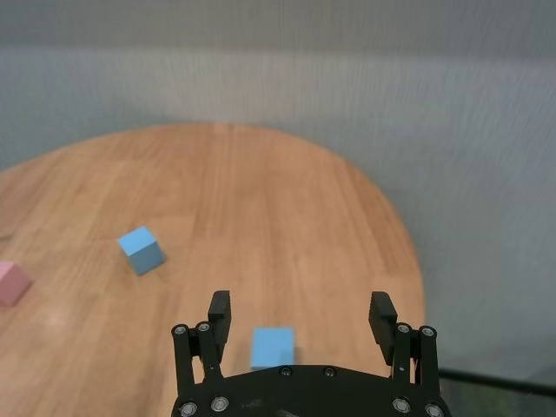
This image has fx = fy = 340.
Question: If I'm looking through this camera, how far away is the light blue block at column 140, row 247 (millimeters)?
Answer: Around 329 millimeters.

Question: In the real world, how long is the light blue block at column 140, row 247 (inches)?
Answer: Maybe 1.6 inches.

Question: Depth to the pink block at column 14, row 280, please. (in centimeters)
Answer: I'd estimate 32.0 centimeters.

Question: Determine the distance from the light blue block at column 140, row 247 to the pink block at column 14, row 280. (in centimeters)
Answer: Around 12.0 centimeters.

